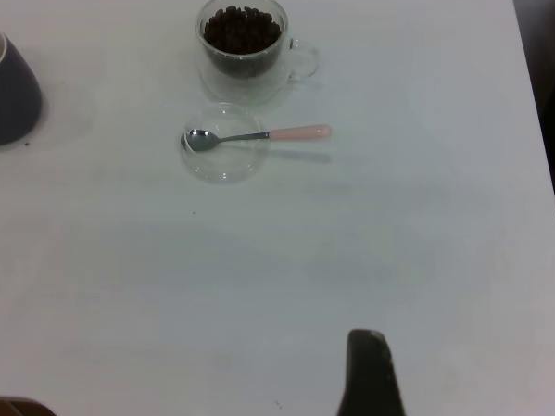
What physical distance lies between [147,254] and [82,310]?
71 millimetres

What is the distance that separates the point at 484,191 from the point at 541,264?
0.08 metres

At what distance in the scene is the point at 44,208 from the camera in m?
0.52

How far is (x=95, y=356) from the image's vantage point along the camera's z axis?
17.96 inches

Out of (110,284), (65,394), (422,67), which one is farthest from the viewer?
(422,67)

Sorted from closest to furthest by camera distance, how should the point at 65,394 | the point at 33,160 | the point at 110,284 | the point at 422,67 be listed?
1. the point at 65,394
2. the point at 110,284
3. the point at 33,160
4. the point at 422,67

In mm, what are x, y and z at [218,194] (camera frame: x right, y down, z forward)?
(-56, -13, 530)

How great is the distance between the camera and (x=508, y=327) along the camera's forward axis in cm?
47.5

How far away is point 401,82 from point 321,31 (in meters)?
0.11

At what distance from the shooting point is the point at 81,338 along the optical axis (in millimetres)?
463

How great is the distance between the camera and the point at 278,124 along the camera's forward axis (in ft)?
1.87

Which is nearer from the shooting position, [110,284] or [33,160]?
[110,284]

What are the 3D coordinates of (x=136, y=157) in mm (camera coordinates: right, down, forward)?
(-136, -49, 547)

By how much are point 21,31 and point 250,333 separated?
16.48 inches

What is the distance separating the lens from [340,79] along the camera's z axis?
59.9 cm

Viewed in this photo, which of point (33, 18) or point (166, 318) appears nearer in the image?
point (166, 318)

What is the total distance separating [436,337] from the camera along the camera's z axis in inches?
18.51

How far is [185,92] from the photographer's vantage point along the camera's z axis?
1.921 feet

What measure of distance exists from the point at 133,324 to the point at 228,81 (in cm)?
25.5

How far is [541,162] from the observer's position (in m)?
0.55

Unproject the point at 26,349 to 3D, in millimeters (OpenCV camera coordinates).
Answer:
(-203, 115, 458)

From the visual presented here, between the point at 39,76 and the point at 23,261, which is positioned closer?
the point at 23,261

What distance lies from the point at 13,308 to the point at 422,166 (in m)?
0.39
